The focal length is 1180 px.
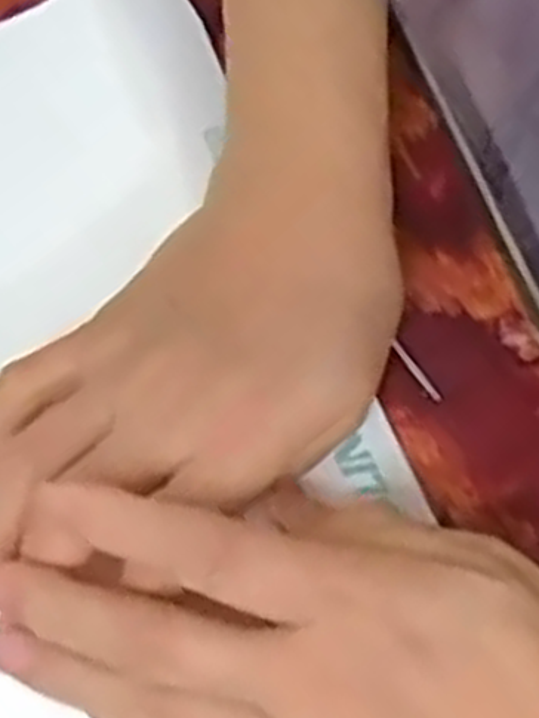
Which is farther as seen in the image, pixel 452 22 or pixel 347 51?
pixel 452 22

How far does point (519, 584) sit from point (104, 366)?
0.423ft

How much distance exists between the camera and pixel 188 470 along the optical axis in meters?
0.327

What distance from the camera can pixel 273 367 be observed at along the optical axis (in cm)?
32.9

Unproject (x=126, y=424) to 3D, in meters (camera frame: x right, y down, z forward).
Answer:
(-0.040, 0.018, 0.333)

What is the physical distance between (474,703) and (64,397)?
0.460ft

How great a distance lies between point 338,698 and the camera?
0.969 ft

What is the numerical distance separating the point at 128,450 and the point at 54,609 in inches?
1.85

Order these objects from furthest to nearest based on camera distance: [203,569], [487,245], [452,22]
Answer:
[452,22] > [487,245] > [203,569]

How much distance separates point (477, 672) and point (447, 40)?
0.299 m

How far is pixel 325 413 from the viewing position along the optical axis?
0.333m

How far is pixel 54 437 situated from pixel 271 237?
0.084 meters

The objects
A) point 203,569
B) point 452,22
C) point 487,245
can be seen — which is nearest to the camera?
point 203,569

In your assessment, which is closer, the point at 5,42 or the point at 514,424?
the point at 514,424

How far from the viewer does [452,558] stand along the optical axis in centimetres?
30.4

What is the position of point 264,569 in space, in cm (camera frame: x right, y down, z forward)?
(-0.1, 5.1, 29.7)

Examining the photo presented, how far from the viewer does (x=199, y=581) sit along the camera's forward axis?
0.978 feet

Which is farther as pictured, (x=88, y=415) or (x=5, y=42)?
(x=5, y=42)

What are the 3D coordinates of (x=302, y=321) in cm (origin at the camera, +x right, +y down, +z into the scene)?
(0.9, -1.1, 33.2)

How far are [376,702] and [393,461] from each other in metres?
0.086

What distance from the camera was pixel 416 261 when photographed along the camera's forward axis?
38.7cm

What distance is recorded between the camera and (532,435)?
14.33 inches

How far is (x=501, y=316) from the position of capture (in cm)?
37.9
